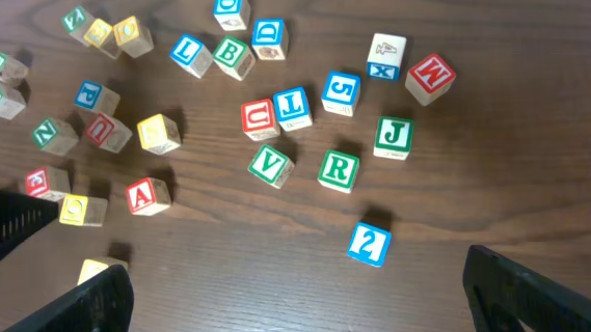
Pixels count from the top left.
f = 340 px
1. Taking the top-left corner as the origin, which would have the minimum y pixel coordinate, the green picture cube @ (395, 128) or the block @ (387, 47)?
The block
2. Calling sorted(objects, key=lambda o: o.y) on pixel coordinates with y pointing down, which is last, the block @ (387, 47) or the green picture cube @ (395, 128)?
The green picture cube
